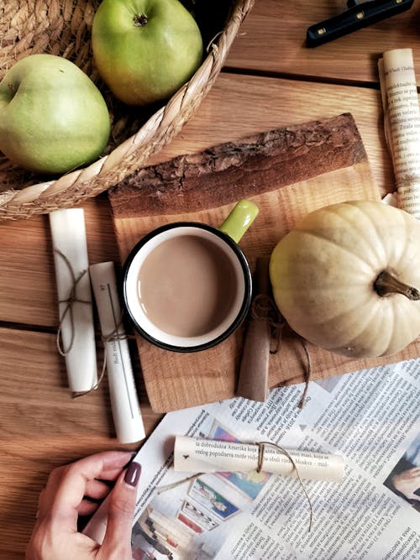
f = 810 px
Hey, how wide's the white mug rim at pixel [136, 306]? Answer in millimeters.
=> My estimate is 88 millimeters.
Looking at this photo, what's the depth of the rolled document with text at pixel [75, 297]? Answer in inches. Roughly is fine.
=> Somewhere near 23 inches.
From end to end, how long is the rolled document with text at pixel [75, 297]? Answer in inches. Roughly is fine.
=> Maybe 5 inches.
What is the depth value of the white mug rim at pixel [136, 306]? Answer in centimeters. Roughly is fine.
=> Close to 55 centimeters.
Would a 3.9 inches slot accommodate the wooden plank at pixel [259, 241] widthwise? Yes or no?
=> no
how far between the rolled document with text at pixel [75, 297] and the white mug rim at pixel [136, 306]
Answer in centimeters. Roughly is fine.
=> The distance is about 6 centimeters.
